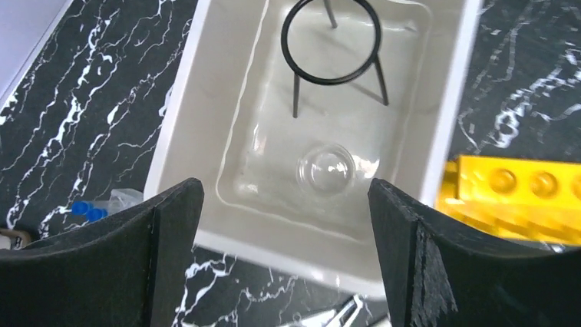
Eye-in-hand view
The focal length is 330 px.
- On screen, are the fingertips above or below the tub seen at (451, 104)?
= below
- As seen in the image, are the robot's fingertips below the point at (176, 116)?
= yes
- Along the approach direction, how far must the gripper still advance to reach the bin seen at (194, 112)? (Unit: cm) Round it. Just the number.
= 12
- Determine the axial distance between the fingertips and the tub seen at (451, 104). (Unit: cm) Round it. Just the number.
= 9
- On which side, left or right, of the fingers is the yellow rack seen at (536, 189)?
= right
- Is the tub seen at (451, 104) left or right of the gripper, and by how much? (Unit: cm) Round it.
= right 12
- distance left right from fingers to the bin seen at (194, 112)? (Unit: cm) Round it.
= left 8
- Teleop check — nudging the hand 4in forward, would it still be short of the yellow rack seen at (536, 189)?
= no
